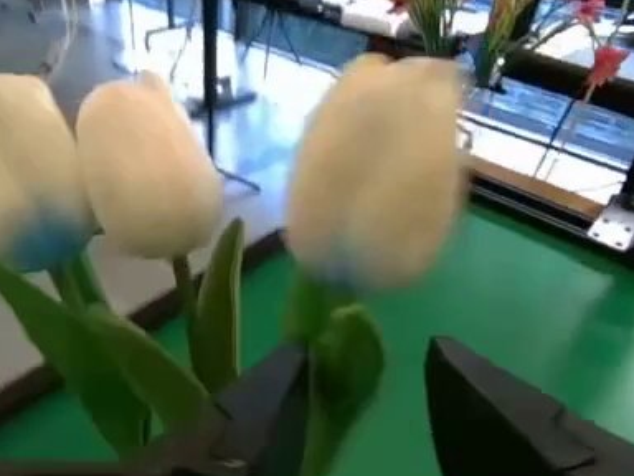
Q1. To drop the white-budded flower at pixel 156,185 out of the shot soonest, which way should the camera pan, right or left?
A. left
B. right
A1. B.

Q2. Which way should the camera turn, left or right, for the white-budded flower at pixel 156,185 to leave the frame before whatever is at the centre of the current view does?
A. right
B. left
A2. A.

